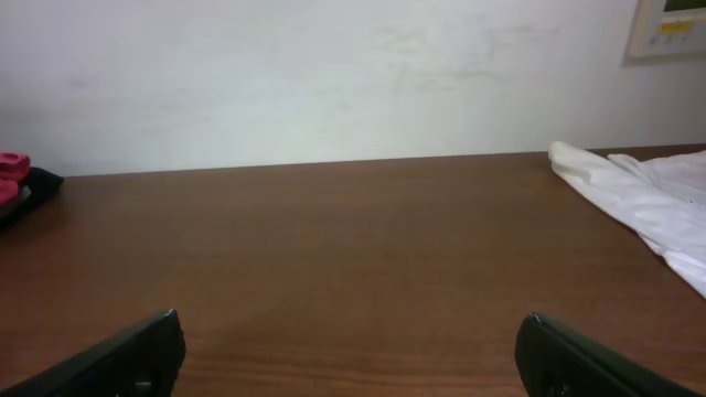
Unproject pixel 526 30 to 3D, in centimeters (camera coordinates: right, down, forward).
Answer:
(25.5, -24.0, 51.1)

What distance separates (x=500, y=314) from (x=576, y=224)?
0.588 feet

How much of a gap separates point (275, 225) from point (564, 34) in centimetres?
48.8

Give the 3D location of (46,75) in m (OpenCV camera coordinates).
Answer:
(-0.524, -0.210, 0.613)

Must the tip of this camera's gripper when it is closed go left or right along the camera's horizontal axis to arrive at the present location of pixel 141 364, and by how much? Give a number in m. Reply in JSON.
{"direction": "left", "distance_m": 0.044}

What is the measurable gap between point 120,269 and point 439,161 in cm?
47.4

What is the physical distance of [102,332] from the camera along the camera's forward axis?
0.33m

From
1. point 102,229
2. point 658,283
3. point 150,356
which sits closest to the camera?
point 150,356

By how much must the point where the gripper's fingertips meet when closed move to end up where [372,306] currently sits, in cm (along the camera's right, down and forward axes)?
(2.1, 6.5, 23.5)

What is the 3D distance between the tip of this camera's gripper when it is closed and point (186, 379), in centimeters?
25.0

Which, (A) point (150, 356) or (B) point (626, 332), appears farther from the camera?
(B) point (626, 332)

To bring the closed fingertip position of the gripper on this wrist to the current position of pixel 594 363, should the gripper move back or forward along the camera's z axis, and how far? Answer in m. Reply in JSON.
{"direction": "back", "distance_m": 0.028}

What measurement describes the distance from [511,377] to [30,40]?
821mm

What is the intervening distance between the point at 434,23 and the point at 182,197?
46.7 centimetres

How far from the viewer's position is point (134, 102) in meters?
0.62

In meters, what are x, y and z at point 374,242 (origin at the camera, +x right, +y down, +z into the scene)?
(0.029, 0.052, 0.415)

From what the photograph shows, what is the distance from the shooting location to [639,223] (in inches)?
15.30

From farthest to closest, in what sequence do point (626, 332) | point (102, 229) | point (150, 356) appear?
point (102, 229)
point (626, 332)
point (150, 356)

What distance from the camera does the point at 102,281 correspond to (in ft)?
1.31

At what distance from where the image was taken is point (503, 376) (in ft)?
0.84

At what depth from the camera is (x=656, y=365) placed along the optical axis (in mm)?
254

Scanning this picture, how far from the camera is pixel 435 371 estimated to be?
26.7cm

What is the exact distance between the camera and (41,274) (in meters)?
0.42

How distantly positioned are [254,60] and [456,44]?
1.026 feet

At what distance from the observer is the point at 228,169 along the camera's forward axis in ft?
2.14

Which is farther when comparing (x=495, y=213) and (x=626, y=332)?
(x=495, y=213)
